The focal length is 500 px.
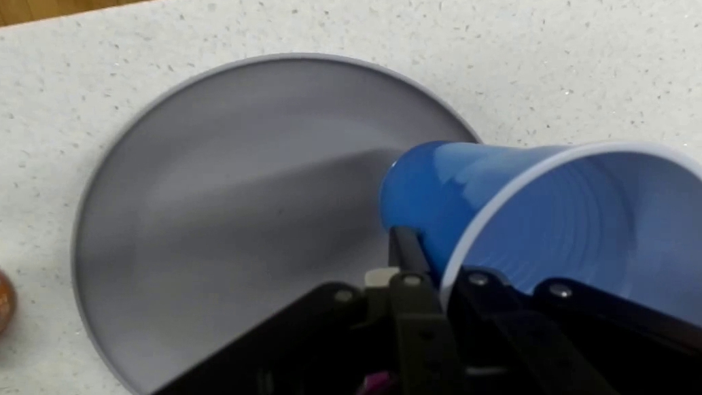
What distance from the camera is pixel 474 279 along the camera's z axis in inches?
5.17

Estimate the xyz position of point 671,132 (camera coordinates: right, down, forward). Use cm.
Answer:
(19.5, -4.0, 31.7)

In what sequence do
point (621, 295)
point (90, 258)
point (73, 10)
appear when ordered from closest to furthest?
1. point (621, 295)
2. point (90, 258)
3. point (73, 10)

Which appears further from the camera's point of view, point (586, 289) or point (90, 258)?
point (90, 258)

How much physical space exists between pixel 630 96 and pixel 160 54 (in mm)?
268

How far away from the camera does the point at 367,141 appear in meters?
0.287

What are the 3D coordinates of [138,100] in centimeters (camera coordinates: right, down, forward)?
(-11.3, -5.2, 26.1)

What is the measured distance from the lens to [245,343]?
0.103 metres

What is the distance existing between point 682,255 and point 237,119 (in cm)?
20.8

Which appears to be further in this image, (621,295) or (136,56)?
(136,56)

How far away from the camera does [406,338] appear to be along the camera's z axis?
98 mm

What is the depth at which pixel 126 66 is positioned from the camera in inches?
10.01

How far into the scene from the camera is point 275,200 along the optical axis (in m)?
0.290

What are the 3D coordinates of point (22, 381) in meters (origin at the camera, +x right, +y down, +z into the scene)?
(-0.209, 0.116, 0.303)

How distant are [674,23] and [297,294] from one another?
27.0 centimetres

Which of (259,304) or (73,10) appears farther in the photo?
(73,10)

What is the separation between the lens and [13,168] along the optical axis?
26.1 centimetres

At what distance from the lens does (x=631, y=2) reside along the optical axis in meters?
0.288

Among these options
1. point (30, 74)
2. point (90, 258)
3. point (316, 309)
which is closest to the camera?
point (316, 309)

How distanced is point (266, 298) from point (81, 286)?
10.8 cm

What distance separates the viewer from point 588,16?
286 mm

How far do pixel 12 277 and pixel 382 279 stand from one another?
25.1cm

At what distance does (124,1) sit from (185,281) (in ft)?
2.963
